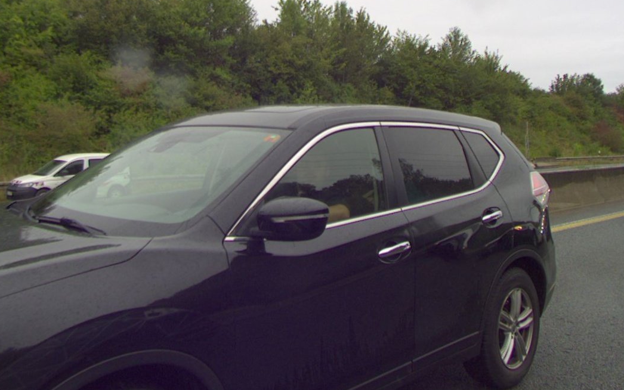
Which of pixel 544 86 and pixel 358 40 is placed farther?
pixel 544 86

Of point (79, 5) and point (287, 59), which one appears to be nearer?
point (79, 5)

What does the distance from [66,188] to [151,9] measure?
3480cm

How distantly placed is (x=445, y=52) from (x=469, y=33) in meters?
4.69

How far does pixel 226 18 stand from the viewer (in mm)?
39761

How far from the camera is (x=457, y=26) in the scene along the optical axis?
6085 centimetres

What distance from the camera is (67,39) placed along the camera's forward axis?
33.5m

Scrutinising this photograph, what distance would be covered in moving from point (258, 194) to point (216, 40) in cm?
3836

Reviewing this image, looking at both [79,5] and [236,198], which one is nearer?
[236,198]

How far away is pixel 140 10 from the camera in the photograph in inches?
1389

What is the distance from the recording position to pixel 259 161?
8.43 feet

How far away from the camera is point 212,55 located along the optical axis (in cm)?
4009

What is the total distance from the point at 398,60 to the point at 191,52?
985 inches

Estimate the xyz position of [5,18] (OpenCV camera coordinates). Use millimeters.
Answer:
(-17505, -9627, 31615)

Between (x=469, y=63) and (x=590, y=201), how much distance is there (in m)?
52.6

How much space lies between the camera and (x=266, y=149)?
2.65 m

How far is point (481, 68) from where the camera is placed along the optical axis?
6397 cm

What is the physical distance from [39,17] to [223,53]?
1240 cm

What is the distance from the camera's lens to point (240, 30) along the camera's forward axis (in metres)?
45.1

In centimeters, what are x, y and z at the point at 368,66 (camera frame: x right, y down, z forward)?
(498, -1092, 5219)

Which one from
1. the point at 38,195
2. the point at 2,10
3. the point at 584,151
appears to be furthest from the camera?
the point at 584,151

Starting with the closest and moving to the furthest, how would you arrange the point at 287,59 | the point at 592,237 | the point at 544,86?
the point at 592,237 → the point at 287,59 → the point at 544,86

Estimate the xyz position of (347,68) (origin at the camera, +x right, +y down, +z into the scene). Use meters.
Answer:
(3.00, -10.51, 50.83)
